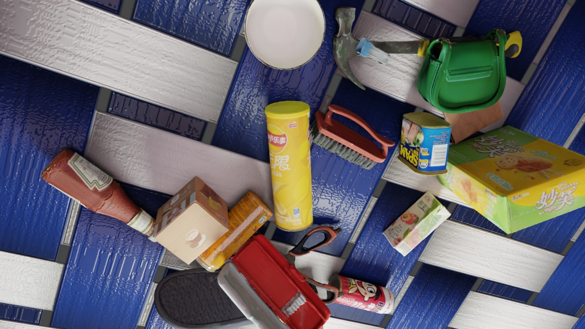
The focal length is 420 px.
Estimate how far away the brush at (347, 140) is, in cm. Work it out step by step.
Edges: (314, 117), (387, 155)
True size across the view ≈ 13.8 cm
Size in pixels = √((387 − 314)² + (155 − 117)²) = 82 px
Depth = focal length × true size ÷ size in pixels = 420 × 13.8 ÷ 82 = 70.7 cm
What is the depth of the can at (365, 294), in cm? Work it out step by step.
Edges: (329, 284), (394, 300)
True size across the view ≈ 13.6 cm
Size in pixels = √((394 − 329)² + (300 − 284)²) = 67 px
Depth = focal length × true size ÷ size in pixels = 420 × 13.6 ÷ 67 = 85.3 cm
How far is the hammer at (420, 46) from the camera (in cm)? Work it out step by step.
Edges: (336, 20), (521, 46)
True size across the view ≈ 30.7 cm
Size in pixels = √((521 − 336)² + (46 − 20)²) = 187 px
Depth = focal length × true size ÷ size in pixels = 420 × 30.7 ÷ 187 = 69.0 cm
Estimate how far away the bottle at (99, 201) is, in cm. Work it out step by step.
Edges: (45, 167), (155, 240)
True size across the view ≈ 21.4 cm
Size in pixels = √((155 − 45)² + (240 − 167)²) = 132 px
Depth = focal length × true size ÷ size in pixels = 420 × 21.4 ÷ 132 = 68.1 cm
